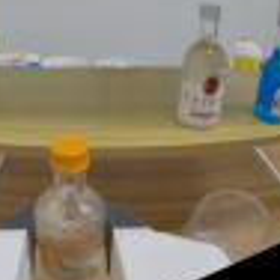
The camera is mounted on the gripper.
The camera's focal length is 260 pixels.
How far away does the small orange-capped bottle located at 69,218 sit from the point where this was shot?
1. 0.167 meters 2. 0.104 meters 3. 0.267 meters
2
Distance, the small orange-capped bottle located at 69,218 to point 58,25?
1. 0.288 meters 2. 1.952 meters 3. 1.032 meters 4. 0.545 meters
2
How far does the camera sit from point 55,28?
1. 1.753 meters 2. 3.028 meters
1
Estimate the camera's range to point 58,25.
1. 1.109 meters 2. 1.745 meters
2
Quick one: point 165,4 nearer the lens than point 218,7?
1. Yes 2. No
2
